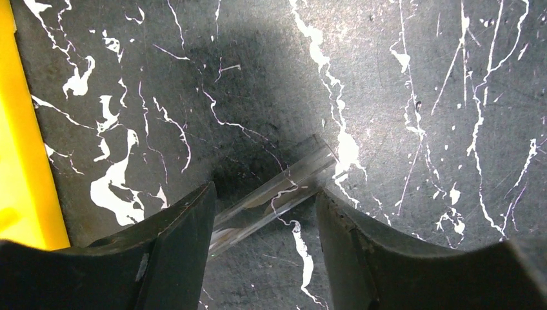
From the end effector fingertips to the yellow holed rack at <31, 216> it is 4.6 inches.
